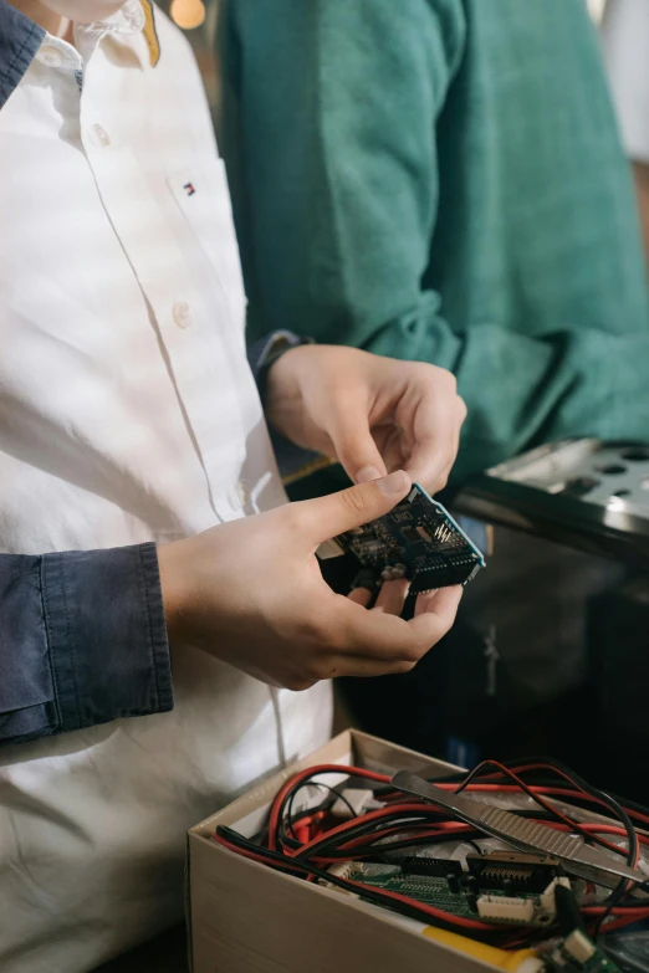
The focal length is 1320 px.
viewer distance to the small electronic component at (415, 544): 67.3 cm
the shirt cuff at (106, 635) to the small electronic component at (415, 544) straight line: 16.5 cm
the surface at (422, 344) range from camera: 78.1 cm
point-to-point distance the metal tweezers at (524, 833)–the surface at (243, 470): 25.2 cm
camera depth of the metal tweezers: 61.8 cm
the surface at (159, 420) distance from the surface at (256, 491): 9.1 cm
